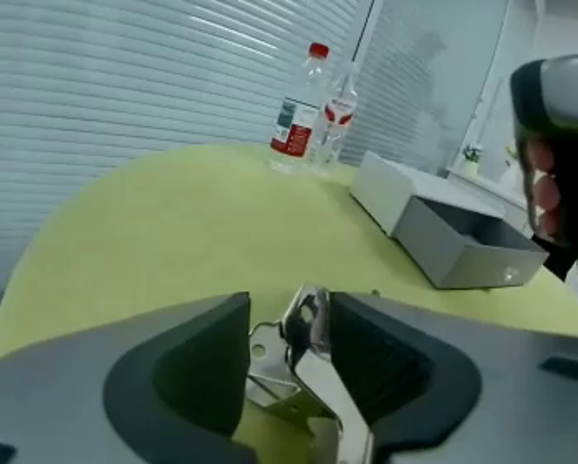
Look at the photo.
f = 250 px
camera-to-spot at 105,149 distance	0.418 m
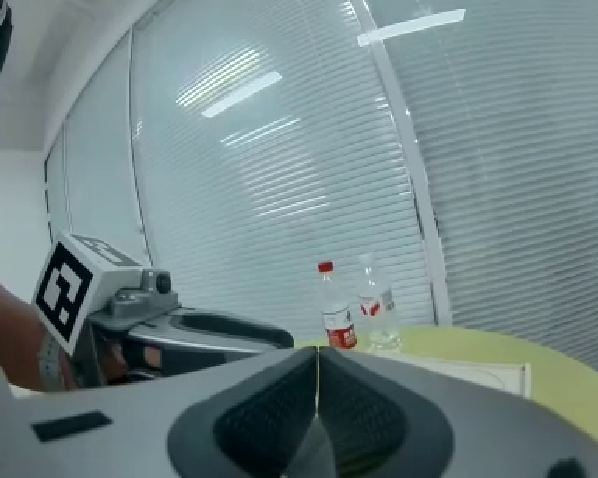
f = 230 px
camera-to-spot at 172,340 distance	0.134 m
